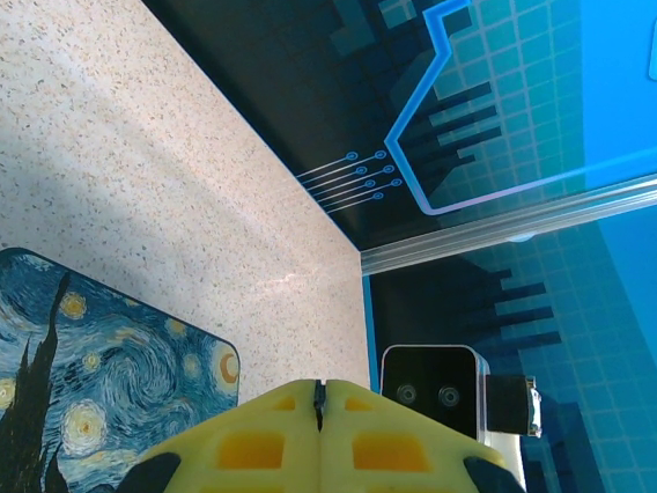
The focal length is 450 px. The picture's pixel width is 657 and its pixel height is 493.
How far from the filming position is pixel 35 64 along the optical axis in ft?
1.007

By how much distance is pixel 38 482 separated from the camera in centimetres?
17.4

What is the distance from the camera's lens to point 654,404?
0.626m

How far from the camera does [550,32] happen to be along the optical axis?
524 millimetres

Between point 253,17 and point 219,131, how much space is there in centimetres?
12.9

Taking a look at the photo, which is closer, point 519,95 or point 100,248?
point 100,248

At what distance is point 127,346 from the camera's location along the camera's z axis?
22.9cm

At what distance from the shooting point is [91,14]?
0.371 metres

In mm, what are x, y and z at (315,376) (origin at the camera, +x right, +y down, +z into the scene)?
(-17, 166, 576)

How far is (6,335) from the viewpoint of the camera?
176mm

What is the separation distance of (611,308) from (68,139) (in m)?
0.754

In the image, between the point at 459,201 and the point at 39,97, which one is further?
the point at 459,201

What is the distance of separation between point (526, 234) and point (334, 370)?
43.1 cm

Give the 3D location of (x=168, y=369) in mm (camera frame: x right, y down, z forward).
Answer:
(-90, 69, 251)

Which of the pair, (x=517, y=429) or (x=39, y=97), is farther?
(x=39, y=97)

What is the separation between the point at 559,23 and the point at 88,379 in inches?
22.85

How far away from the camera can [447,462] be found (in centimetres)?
6.2
